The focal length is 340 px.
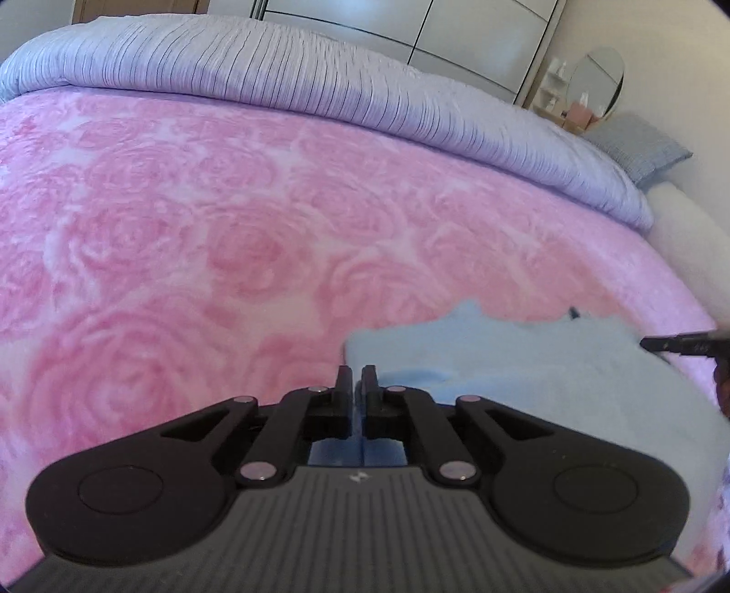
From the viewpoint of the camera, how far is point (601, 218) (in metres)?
0.823

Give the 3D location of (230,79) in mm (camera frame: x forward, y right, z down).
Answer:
(475, -226, -376)

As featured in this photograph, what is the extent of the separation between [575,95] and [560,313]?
1.918 m

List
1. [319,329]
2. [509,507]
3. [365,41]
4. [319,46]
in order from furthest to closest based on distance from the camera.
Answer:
[365,41], [319,46], [319,329], [509,507]

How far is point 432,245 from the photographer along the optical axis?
1.101 feet

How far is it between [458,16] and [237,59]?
1807mm

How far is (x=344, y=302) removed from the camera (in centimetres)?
23.2

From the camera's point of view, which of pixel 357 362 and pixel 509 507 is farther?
pixel 357 362

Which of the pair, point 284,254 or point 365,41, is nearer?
point 284,254

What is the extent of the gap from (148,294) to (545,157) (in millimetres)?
873

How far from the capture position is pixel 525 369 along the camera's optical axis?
0.708ft

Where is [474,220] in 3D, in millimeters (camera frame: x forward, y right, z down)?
(427, 155, -97)

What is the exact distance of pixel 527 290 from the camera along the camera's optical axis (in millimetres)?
337

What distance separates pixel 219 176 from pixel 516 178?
2.228 feet

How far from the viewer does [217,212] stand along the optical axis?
10.41 inches

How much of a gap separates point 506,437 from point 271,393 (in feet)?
0.406

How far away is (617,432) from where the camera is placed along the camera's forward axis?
0.649ft

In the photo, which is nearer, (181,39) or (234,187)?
(234,187)

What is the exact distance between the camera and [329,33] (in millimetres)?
1484

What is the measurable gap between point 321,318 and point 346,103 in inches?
19.35

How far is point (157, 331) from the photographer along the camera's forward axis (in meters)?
0.163

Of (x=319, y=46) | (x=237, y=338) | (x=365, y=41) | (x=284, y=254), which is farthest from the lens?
(x=365, y=41)

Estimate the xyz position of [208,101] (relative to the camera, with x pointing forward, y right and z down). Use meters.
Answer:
(0.491, -0.271, -0.343)
